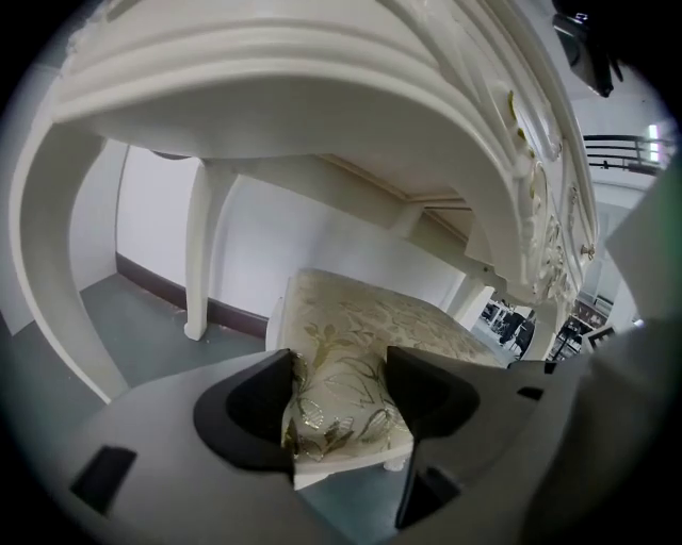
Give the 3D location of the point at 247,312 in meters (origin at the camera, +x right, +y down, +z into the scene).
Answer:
(-0.356, 0.153, 0.556)

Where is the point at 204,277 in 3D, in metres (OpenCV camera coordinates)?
(-0.366, 0.013, 0.355)

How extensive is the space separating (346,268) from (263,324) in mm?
368

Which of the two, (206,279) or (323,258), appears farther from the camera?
(323,258)

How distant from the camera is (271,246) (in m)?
0.480

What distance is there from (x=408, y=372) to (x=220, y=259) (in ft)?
1.957

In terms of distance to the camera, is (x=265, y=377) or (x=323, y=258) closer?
(x=265, y=377)

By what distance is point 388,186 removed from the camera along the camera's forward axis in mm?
323

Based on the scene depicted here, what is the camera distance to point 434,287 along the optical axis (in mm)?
647

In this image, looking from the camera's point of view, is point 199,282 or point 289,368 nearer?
point 289,368

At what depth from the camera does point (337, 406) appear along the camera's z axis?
6.3 cm

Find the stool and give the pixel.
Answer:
[352, 341]

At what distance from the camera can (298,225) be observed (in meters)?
0.470

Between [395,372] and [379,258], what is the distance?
1.634ft

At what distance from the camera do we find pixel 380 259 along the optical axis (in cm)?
55.6

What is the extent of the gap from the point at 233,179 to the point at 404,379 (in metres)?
0.460

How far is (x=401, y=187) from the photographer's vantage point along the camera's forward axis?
31.2 centimetres

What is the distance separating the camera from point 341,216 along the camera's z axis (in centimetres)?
48.1
